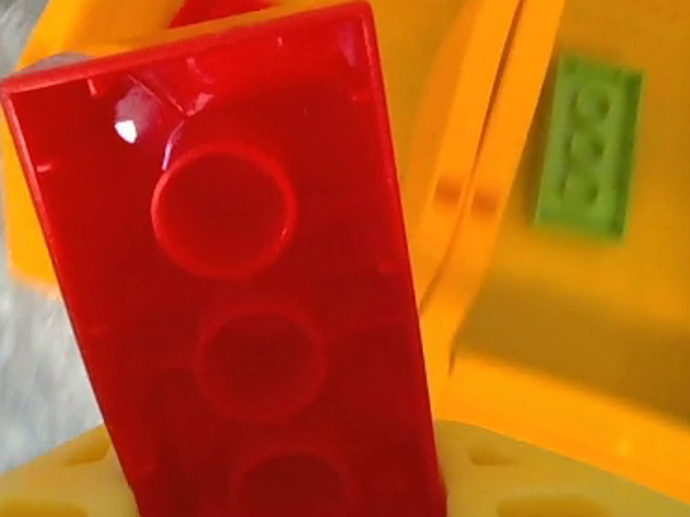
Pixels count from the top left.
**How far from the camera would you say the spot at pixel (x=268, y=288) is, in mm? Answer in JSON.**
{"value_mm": 64}

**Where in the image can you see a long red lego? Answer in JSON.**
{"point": [255, 338]}

